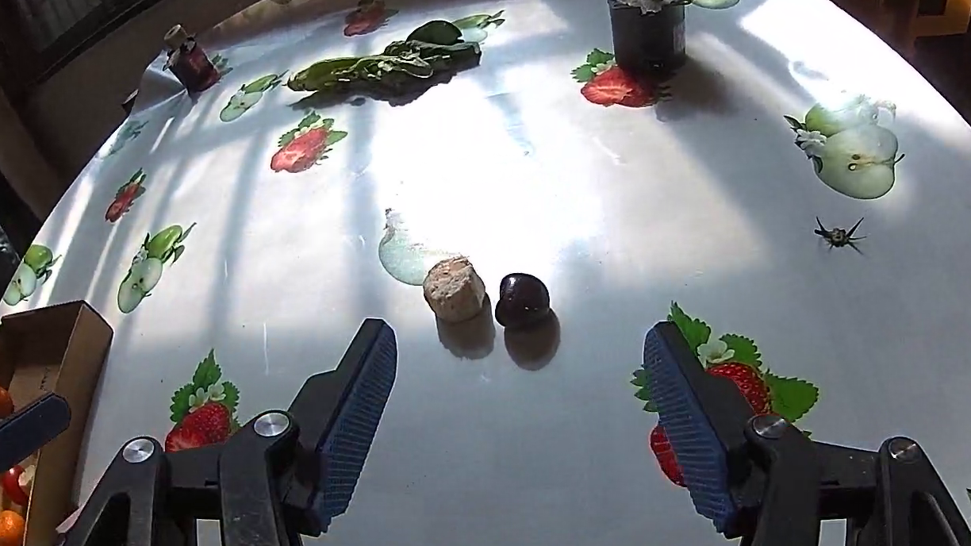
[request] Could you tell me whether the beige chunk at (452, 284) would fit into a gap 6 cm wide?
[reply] Yes
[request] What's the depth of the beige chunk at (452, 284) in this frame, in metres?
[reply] 0.225 m
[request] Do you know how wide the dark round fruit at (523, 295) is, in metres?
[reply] 0.022 m
